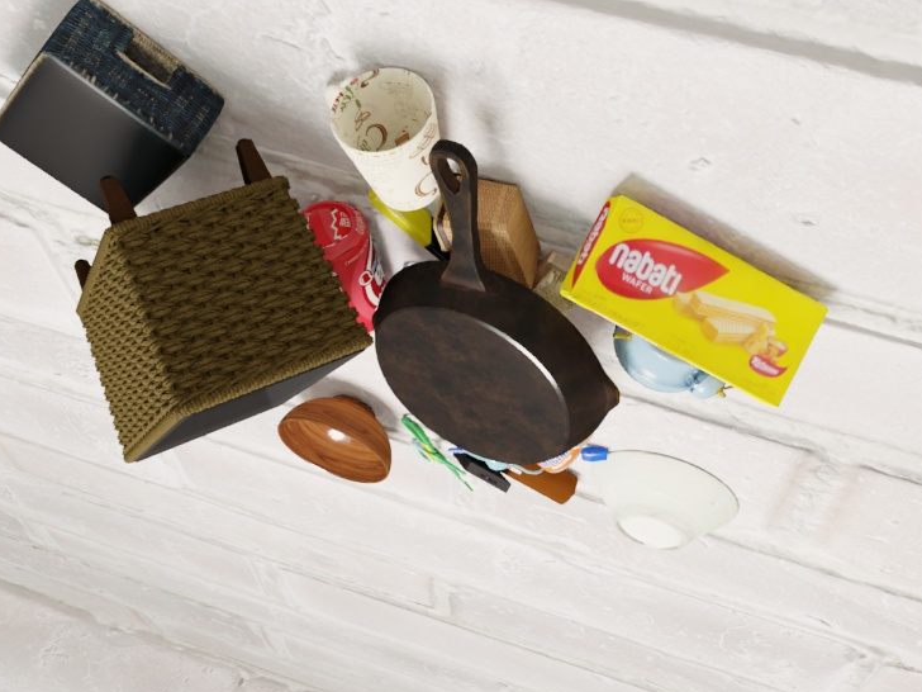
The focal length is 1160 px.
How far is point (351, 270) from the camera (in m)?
1.07
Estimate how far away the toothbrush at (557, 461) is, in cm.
133.5
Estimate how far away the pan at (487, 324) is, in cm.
98.0
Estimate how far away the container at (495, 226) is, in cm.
99.9
